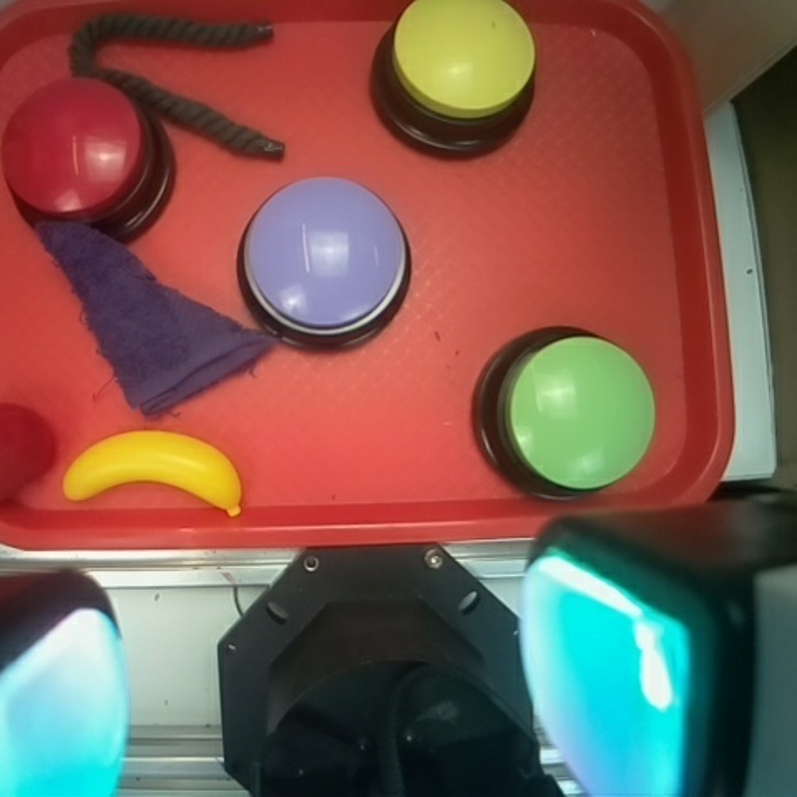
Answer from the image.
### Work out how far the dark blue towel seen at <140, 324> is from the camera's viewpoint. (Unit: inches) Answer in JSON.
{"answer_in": 10.5}

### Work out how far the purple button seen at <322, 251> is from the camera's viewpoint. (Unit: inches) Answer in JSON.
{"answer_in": 9.8}

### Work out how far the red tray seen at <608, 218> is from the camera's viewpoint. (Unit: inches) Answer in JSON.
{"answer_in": 11.6}

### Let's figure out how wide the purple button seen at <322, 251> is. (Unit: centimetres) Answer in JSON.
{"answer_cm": 7.9}

